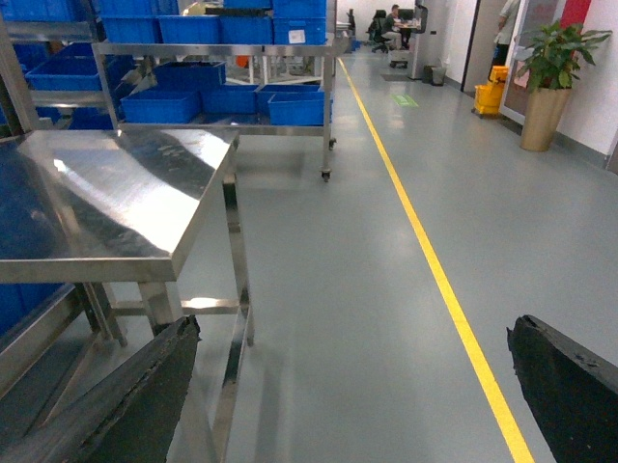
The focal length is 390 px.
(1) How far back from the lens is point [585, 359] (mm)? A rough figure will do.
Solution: approx. 84 mm
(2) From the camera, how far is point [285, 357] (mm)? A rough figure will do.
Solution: approx. 1385 mm
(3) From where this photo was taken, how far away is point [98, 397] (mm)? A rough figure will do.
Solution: approx. 69 mm
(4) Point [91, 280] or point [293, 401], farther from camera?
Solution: point [293, 401]
